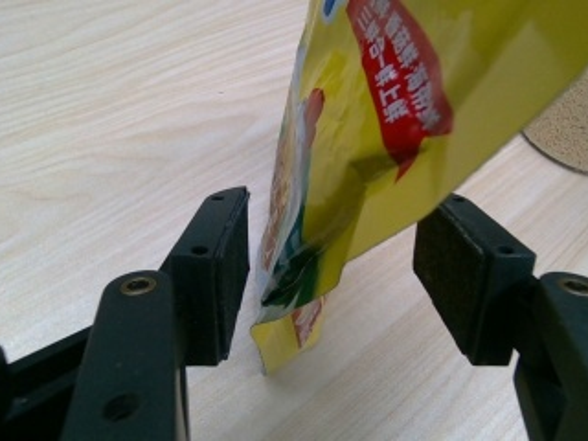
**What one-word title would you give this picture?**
Packet

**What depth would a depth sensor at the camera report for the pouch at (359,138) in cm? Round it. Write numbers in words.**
Six centimetres.

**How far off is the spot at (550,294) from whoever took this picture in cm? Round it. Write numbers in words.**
Seven centimetres.

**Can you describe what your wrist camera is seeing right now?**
A shiny yellow packet with a red patch and white Chinese writing stands between my two black gripper fingers. Beneath it is a pale surface with a wood-grain pattern. Part of a tan, speckled object with a rounded edge shows at the right side.

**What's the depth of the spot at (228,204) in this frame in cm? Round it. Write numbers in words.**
Ten centimetres.

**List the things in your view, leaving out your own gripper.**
Yellow packet, wood-grain surface, tan speckled object

